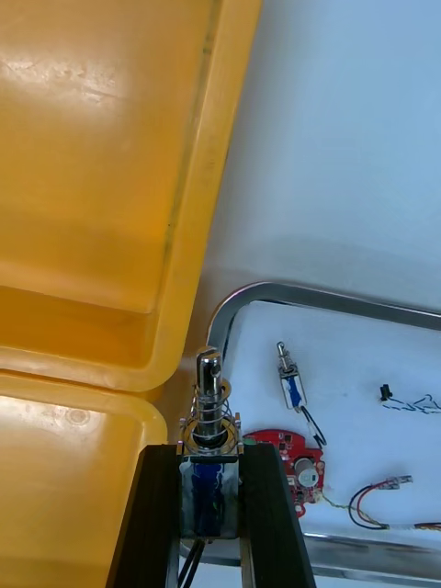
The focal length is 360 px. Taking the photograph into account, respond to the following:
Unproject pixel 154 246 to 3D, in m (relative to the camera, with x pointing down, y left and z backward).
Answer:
(-0.026, 0.039, -0.245)

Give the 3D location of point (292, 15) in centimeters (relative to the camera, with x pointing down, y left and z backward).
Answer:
(-15.8, -4.7, -20.8)

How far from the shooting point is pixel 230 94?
0.159 meters

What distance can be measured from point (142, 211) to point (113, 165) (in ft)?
0.110

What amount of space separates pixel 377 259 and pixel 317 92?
119 millimetres

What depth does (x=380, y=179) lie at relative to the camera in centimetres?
24.0

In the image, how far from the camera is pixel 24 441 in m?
0.291

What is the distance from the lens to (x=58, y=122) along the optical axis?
0.218 metres

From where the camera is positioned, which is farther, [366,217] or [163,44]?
[366,217]

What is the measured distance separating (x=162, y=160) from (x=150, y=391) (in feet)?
0.471

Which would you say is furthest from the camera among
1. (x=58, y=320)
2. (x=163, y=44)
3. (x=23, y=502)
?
(x=23, y=502)

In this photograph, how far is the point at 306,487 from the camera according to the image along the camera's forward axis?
30.4 cm

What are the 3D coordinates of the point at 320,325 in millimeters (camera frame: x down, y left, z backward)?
(30, -81, -268)

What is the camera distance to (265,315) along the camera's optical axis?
26.3 cm

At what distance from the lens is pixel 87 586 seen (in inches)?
13.60

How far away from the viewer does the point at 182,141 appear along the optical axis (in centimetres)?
22.5

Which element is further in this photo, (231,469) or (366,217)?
(366,217)

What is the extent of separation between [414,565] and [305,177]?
0.368 metres

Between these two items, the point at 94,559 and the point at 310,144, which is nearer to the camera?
the point at 310,144

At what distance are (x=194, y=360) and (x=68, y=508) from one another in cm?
18.4

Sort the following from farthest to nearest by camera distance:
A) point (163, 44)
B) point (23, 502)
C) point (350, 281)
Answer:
1. point (23, 502)
2. point (350, 281)
3. point (163, 44)

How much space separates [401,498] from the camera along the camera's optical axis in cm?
32.6

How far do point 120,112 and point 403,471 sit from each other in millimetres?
365
